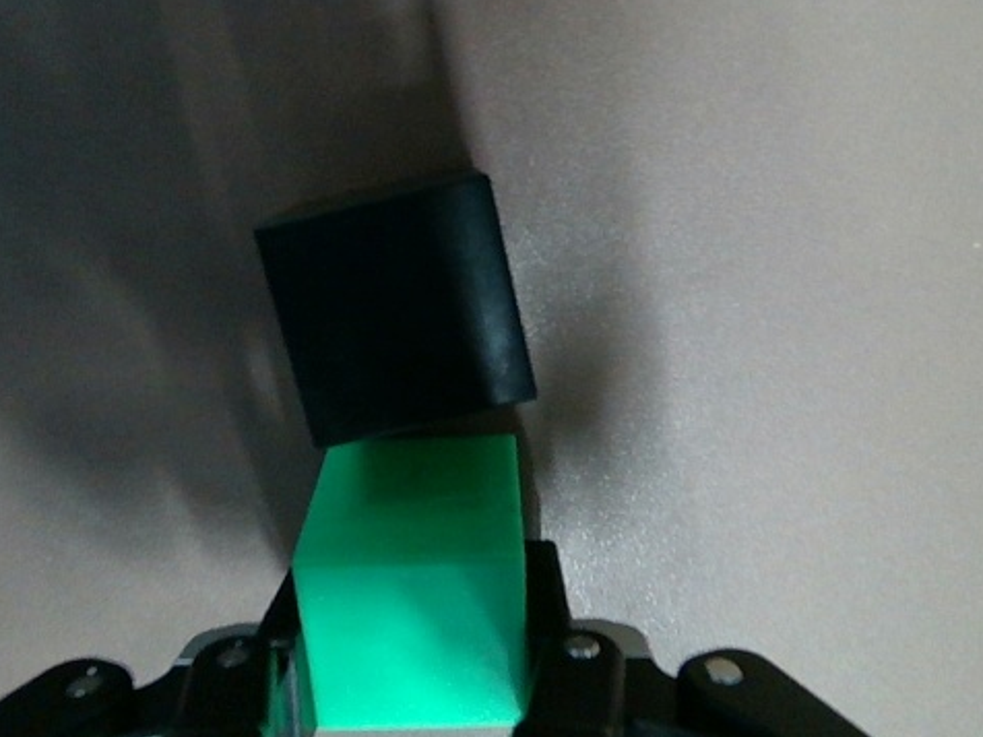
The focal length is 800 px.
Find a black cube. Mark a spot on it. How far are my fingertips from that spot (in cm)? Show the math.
Where the fingertips would meet: at (427, 583), depth ~ 16.4 cm
Black cube: at (395, 312), depth ~ 12.7 cm
Ahead = object depth - fingertip depth = 12.7 - 16.4 = -3.7 cm
Right of the fingertips ~ -0.3 cm
Down from the fingertips ~ -5.6 cm
Straight-line distance = sqrt(ahead**2 + right**2 + down**2) = sqrt((-3.7)**2 + (-0.3)**2 + (-5.6)**2) = 6.7 cm
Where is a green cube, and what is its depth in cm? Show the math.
Position in the image: (414, 591)
Opposite edges: (295, 592), (526, 580)
Apparent size = sqrt((526 - 295)**2 + (592 - 580)**2) = 231 px
Physical size ~ 3.6 cm
Depth = focal length * physical size / apparent size = 800 * 3.6 / 231 = 12.5 cm
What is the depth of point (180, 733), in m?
0.092
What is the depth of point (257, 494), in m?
0.156
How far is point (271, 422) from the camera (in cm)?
15.4
